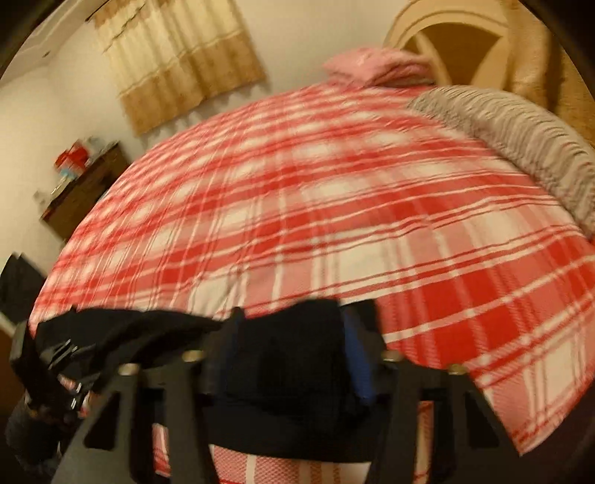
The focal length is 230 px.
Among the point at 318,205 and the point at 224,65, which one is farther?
the point at 224,65

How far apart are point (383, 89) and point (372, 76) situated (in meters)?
0.073

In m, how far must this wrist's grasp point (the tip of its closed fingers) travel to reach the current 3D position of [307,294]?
0.081

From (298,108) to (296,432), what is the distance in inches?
36.46

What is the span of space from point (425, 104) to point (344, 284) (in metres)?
0.626

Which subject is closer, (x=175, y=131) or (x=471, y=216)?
(x=471, y=216)

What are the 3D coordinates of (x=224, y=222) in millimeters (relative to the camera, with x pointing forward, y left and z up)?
(368, 108, 55)

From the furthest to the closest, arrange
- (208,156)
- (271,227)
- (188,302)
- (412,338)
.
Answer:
(208,156), (271,227), (188,302), (412,338)

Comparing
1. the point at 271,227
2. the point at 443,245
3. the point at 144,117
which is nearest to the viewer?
the point at 443,245

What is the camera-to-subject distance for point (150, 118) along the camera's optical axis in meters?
1.759

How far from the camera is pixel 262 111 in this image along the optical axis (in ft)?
2.848

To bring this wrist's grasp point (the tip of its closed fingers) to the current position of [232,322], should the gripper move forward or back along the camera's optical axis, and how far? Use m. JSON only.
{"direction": "back", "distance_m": 0.030}

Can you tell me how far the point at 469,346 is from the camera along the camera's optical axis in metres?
0.113

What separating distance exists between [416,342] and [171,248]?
1.255 feet

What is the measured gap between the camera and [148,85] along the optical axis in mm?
1481

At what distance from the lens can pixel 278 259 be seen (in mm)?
251

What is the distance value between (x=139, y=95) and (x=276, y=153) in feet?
7.610

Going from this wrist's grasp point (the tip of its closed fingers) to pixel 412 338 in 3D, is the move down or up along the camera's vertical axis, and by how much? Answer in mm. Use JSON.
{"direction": "down", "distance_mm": 24}

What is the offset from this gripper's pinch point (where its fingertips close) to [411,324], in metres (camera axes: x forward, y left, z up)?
(0.019, -0.090, -0.016)

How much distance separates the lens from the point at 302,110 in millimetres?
711

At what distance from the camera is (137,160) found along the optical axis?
122.8 cm

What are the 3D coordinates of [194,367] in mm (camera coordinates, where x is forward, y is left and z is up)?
(69, 34, -40)

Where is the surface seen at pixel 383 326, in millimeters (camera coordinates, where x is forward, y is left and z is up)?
(157, -71, -54)

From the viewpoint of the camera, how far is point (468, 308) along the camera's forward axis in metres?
0.134

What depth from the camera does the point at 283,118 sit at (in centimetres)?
68.8

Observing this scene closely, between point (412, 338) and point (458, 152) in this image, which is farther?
point (458, 152)

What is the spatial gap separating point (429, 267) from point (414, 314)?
0.050 metres
